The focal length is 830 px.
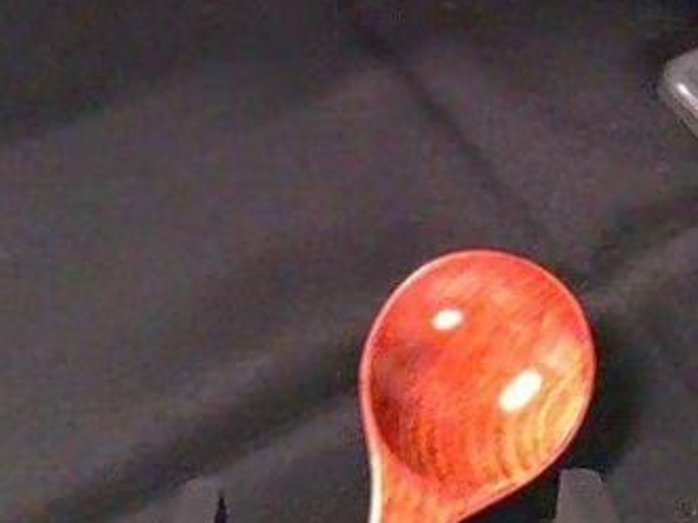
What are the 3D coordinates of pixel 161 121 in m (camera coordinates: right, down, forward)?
(-0.071, -0.054, 0.312)

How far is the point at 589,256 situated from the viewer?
27.4cm

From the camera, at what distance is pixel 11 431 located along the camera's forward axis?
10.20 inches

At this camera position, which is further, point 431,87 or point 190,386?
point 431,87

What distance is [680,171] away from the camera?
11.19 inches

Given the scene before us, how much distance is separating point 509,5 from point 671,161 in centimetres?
9.2

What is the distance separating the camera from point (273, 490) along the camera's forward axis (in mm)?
246

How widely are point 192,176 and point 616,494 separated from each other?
0.174m

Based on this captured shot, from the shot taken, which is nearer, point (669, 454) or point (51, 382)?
point (669, 454)

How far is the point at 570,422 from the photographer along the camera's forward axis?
0.224 m

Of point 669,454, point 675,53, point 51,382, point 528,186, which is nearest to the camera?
point 669,454

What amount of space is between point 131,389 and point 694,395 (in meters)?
0.171

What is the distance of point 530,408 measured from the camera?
23.1cm

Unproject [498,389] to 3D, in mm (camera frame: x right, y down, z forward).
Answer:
(42, 35, 236)

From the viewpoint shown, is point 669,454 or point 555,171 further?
point 555,171

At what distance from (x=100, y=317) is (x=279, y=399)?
6.8 cm

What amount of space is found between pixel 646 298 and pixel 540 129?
0.072 meters

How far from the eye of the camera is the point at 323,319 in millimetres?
270

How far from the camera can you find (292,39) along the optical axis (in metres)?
0.326

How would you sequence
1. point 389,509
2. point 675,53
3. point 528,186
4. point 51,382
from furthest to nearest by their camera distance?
point 675,53, point 528,186, point 51,382, point 389,509

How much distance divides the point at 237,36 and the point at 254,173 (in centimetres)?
6.8

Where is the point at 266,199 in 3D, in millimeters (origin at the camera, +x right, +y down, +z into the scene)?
(-29, -22, 293)

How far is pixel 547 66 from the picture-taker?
1.020 ft
